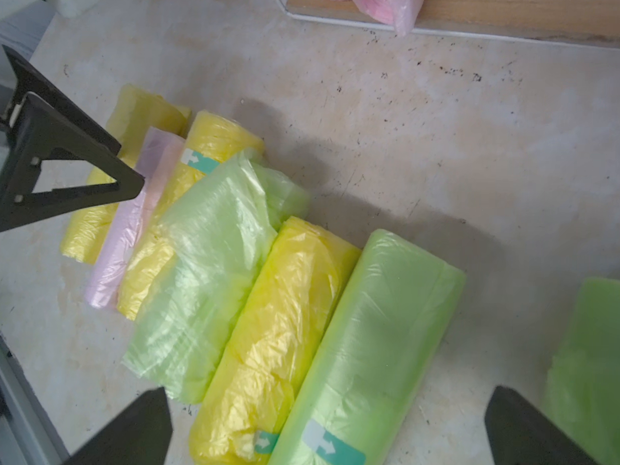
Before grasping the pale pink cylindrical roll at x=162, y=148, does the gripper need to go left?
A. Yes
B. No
A.
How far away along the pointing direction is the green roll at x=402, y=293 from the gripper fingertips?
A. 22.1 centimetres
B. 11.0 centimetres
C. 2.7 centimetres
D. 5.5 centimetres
D.
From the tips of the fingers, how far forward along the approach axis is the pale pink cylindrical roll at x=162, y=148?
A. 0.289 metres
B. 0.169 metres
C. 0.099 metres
B.
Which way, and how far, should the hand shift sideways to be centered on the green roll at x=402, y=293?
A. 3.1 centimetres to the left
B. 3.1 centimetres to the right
B.
